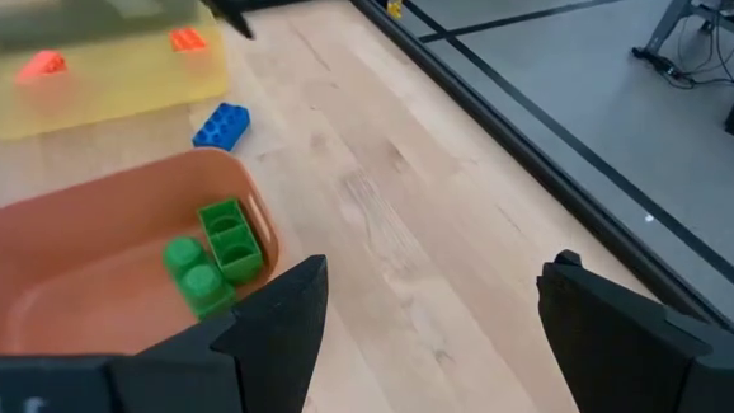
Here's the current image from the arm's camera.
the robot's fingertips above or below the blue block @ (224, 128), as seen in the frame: below
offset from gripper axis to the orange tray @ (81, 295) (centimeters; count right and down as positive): (-24.9, 12.4)
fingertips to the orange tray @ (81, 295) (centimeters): 32.7
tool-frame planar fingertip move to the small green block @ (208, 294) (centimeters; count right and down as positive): (-13.9, 10.9)
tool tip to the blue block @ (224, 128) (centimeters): 37.6
